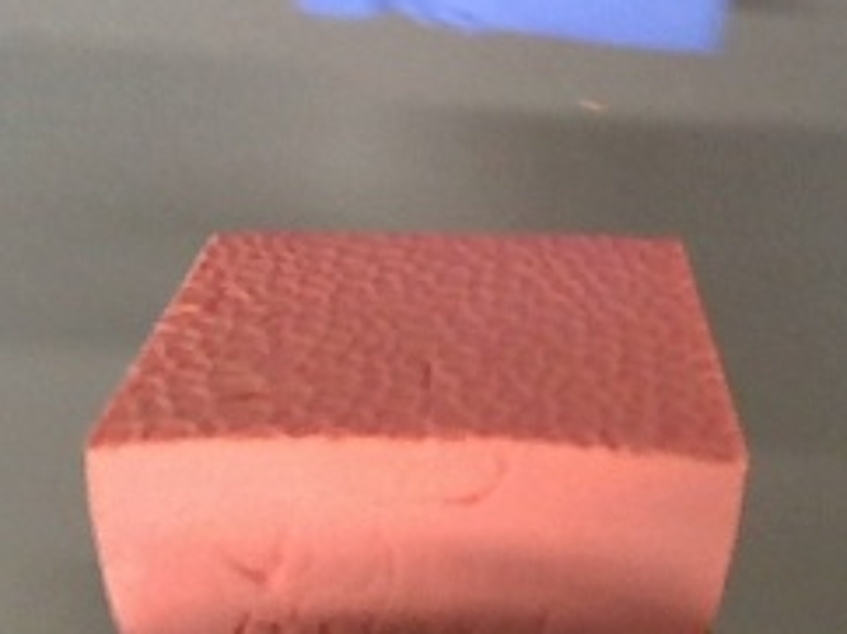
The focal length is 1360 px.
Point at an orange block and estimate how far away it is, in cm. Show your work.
Position in the image: (418, 478)
Edges: (117, 618), (712, 618)
Size in pixels = 712 - 117 = 595 px
True size: about 5.5 cm
Depth = focal length * true size / size in pixels = 1360 * 5.5 / 595 = 12.6 cm
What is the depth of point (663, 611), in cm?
12.7
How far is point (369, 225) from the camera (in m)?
0.270
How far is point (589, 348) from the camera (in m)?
0.141
